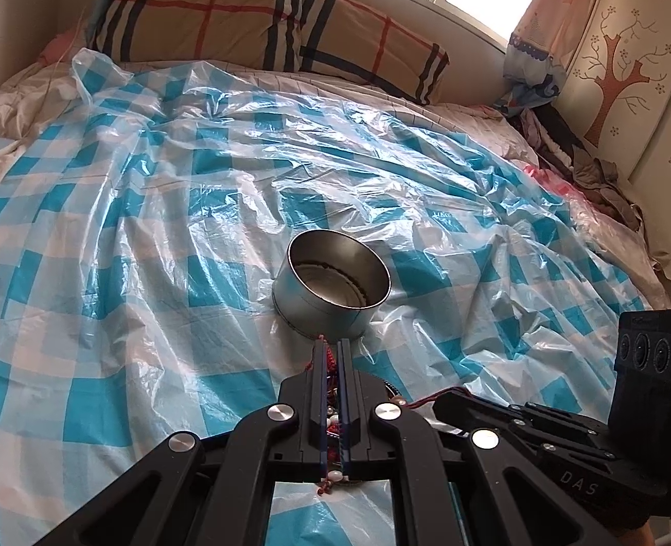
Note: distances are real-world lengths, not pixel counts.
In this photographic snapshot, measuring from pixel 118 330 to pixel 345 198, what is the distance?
0.319m

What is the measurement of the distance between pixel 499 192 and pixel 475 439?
729mm

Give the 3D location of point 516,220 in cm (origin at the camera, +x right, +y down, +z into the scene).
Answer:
(38.1, -10.8, 58.1)

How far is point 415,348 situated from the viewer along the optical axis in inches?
11.36

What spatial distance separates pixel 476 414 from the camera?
147mm

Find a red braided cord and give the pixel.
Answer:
(331, 362)

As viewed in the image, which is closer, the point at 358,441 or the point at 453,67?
the point at 358,441

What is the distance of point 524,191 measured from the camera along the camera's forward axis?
0.660 m

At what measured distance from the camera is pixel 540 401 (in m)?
0.270

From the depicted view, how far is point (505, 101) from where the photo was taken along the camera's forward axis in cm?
121.6

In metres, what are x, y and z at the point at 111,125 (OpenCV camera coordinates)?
(-0.349, -0.231, 0.365)

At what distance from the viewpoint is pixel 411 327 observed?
0.313 meters

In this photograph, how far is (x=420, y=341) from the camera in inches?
11.85

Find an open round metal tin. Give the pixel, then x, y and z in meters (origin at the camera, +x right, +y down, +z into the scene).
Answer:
(336,276), at (0.001, 0.003, 0.330)

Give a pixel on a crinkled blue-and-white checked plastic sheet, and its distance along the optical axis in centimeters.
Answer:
[122, 253], 24.1 centimeters

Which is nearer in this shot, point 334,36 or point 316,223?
point 316,223

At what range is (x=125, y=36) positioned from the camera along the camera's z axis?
1.753ft

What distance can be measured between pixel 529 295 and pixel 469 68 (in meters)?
1.155

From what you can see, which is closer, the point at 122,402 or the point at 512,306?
the point at 122,402
